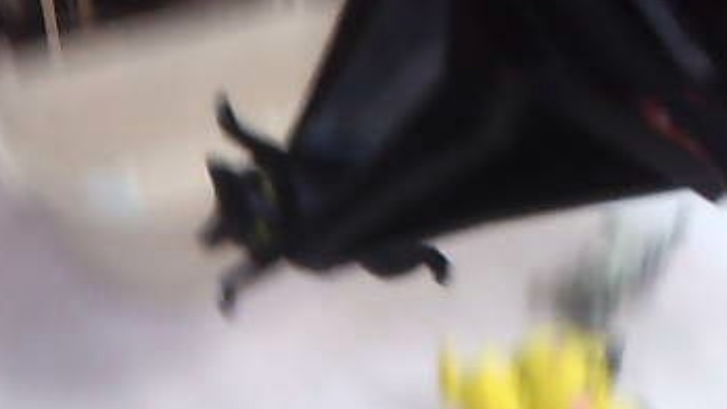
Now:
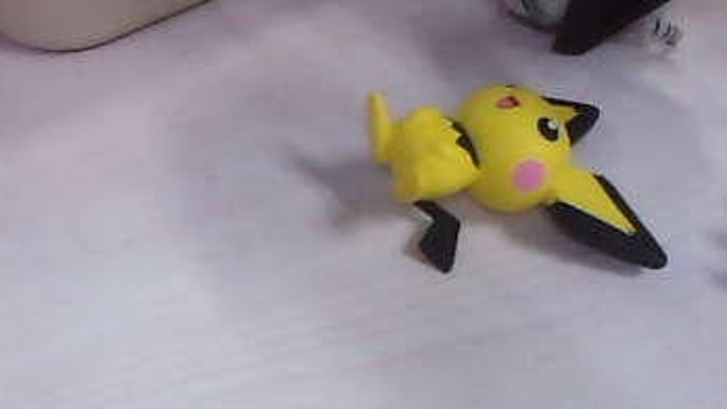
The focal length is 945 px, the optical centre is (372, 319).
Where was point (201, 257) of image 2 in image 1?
out of view
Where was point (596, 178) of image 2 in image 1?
out of view
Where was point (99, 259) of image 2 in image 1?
out of view
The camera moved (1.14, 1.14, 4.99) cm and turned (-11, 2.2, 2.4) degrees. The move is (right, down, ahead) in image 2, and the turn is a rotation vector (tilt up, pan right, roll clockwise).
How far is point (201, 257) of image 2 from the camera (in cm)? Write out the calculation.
In image 1: out of view, so can't triangulate
Estimated depth ≈ 22.8 cm
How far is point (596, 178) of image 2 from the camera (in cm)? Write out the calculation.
In image 1: out of view, so can't triangulate
Estimated depth ≈ 23.6 cm
